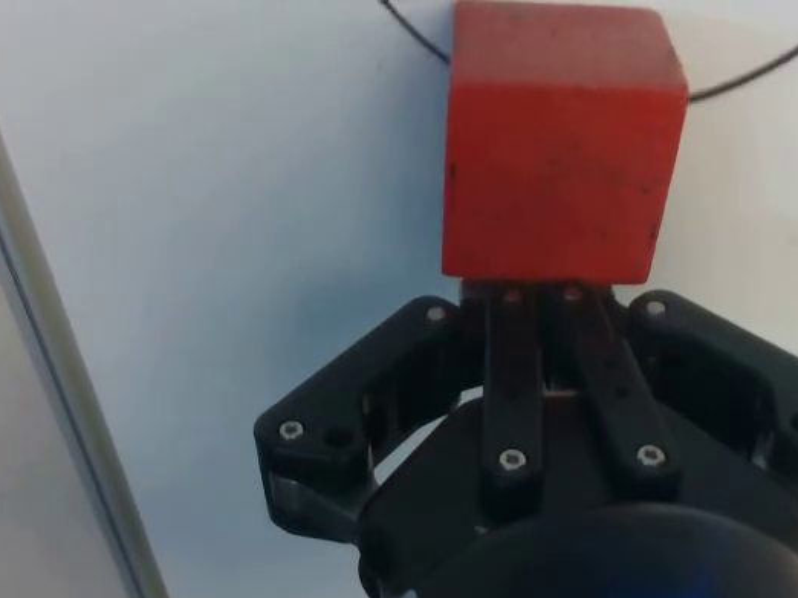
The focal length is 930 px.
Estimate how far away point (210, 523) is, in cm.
37.0
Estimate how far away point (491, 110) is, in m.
0.18
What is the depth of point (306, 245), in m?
0.28
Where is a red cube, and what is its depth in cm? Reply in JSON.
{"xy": [569, 92], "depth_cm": 17.5}
